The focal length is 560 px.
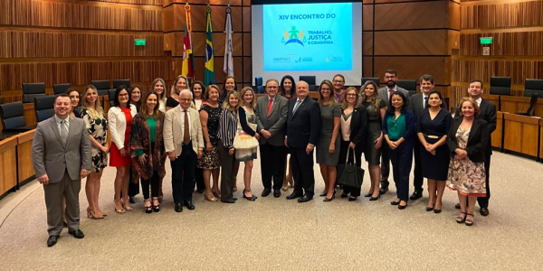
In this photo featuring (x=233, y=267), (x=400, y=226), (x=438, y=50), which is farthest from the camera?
(x=438, y=50)

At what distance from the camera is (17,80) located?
12.6 m

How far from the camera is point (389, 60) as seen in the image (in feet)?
45.7

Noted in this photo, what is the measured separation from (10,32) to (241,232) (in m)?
9.23

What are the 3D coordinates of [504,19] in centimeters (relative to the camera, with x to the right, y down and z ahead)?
(563, -281, 1359)

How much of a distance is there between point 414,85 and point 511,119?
2384 millimetres

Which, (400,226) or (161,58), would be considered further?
(161,58)

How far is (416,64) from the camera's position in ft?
45.1

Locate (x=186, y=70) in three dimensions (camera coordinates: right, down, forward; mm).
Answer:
(-1989, -1542, 13211)

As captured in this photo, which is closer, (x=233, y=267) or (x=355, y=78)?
(x=233, y=267)

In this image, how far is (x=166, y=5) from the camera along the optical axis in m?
14.7

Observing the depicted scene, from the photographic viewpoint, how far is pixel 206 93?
661cm

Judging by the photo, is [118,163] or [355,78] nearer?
[118,163]

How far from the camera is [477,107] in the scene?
5.71 m

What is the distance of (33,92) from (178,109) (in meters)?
6.75

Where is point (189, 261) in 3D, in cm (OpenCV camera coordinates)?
(-69, 106, 473)

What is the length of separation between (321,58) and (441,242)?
934 centimetres

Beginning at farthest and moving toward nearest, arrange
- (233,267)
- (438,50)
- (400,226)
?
(438,50) → (400,226) → (233,267)

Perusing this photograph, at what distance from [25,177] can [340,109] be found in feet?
14.6

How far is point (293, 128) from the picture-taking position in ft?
21.7

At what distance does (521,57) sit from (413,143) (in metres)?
8.57

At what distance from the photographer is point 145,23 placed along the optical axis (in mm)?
14844

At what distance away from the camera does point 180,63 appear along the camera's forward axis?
14320mm
